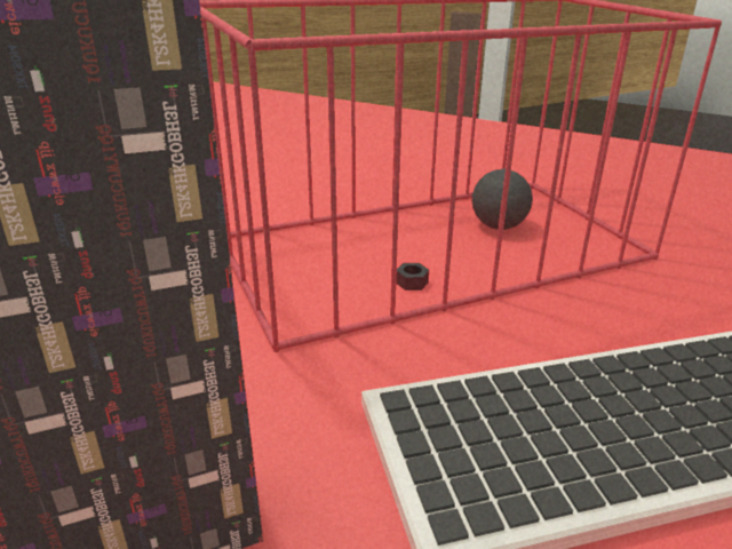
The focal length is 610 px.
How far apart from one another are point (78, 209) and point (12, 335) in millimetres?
51

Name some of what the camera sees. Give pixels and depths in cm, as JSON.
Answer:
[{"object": "keyboard", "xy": [610, 443], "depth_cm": 35.0}, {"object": "ball", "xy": [492, 199], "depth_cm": 59.9}, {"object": "nut", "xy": [412, 276], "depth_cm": 52.2}]

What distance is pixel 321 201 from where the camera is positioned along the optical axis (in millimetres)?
695

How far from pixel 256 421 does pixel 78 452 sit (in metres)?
0.150

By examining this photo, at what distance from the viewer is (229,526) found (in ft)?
0.980

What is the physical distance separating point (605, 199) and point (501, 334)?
325 millimetres

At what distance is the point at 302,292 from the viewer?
52.5 centimetres

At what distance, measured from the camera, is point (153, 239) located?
0.219 metres

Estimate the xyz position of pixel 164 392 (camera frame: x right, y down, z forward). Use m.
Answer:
(-0.080, 0.047, 0.250)

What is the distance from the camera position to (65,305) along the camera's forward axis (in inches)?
8.60

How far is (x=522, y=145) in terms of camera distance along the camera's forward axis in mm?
882

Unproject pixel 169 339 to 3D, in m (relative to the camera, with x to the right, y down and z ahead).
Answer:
(-0.075, 0.025, 0.239)

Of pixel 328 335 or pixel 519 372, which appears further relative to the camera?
pixel 328 335

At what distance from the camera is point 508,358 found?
0.445m

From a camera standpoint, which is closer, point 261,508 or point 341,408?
point 261,508

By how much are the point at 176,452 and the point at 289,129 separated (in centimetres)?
73.0

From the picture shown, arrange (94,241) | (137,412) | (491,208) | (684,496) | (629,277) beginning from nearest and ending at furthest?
(94,241), (137,412), (684,496), (629,277), (491,208)

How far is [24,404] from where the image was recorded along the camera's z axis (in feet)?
0.754
